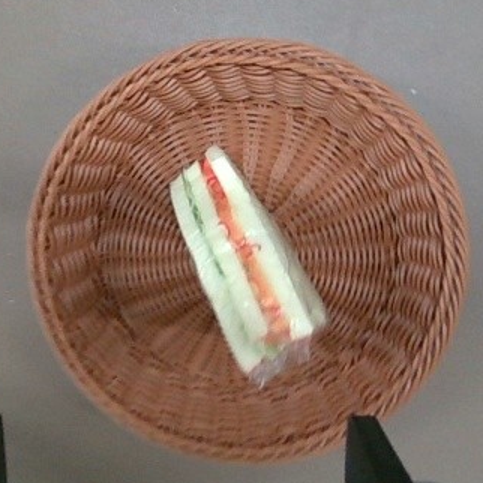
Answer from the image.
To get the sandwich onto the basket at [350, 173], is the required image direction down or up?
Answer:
Up.
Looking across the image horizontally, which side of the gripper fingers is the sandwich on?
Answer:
Right.
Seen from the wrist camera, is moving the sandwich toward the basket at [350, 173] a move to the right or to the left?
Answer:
Right.
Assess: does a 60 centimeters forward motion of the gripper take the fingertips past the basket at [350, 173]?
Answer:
Yep.
